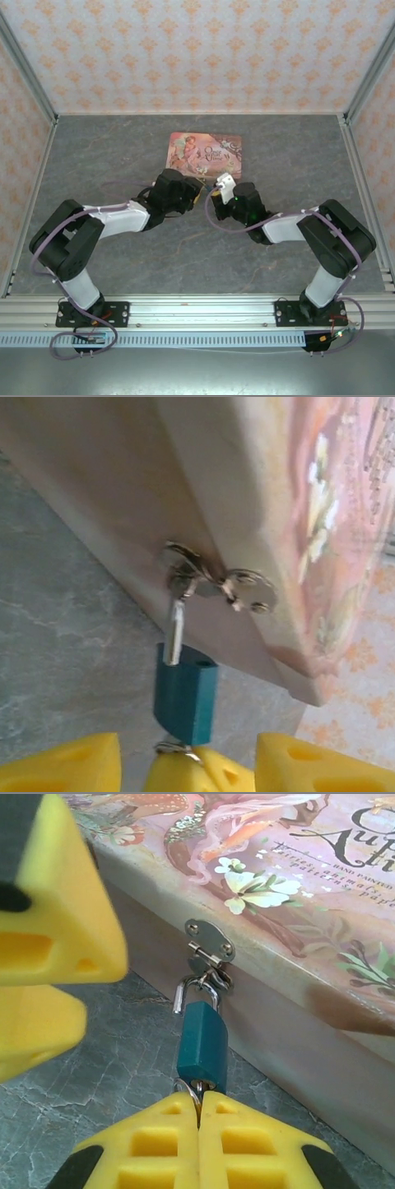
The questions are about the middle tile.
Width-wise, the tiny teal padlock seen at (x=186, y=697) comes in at 1.9 cm.
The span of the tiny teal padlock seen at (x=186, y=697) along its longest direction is 2.8 cm.
